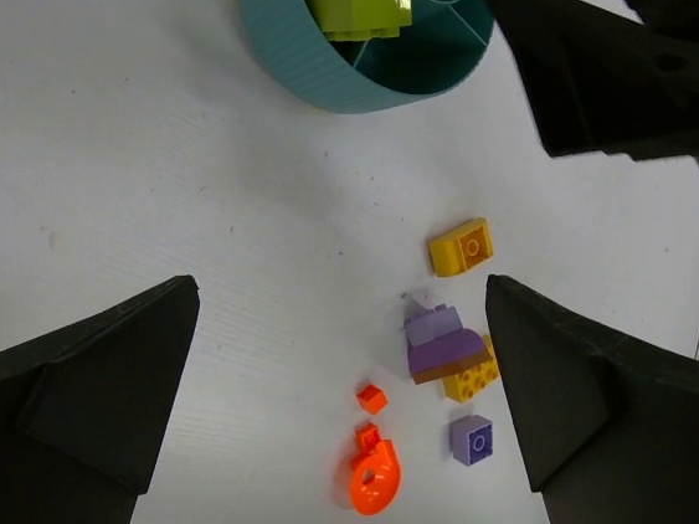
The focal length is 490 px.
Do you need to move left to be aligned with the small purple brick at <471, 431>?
no
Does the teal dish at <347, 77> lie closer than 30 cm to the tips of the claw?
yes
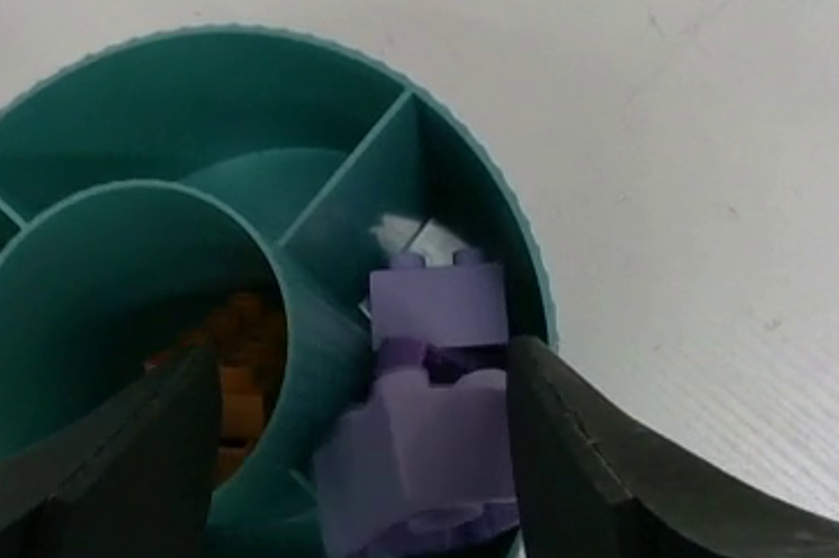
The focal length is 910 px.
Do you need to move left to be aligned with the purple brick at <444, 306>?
no
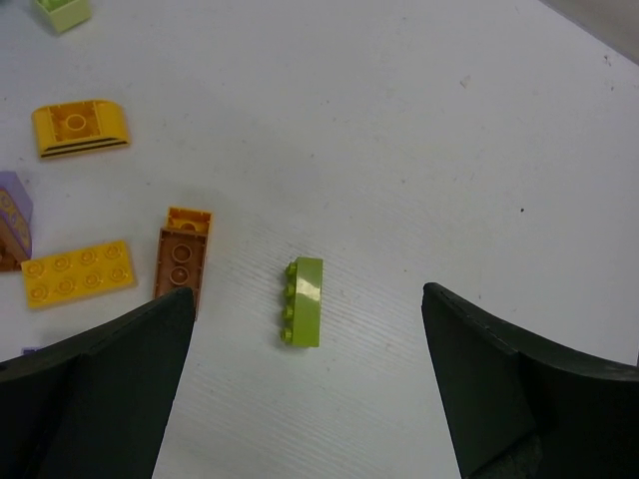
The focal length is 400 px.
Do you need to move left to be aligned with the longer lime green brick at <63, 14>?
yes
